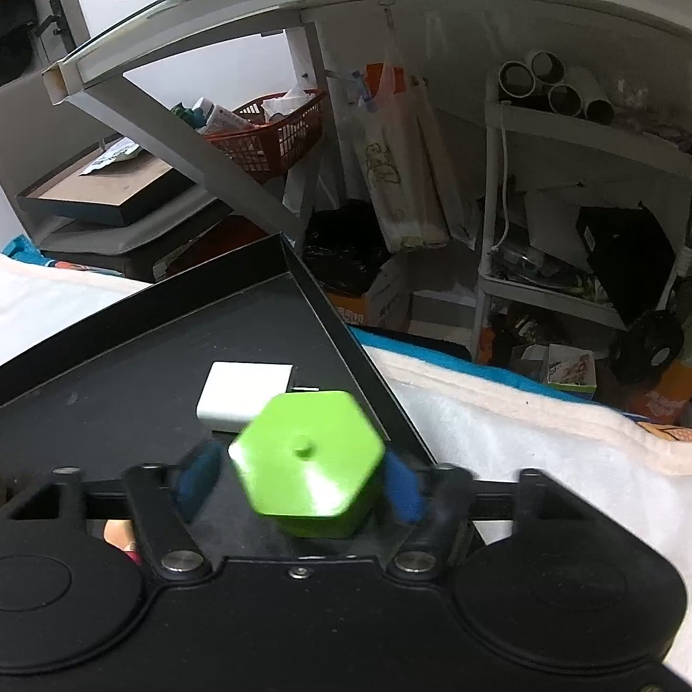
Using clock directions with 12 straight ahead, is the white charger seen at (x=236, y=393) nearer 3 o'clock or 9 o'clock for someone behind the camera facing the same way?
=> 9 o'clock
Would cropping away the left half of this picture keep the white charger seen at (x=236, y=393) in view?
=> No
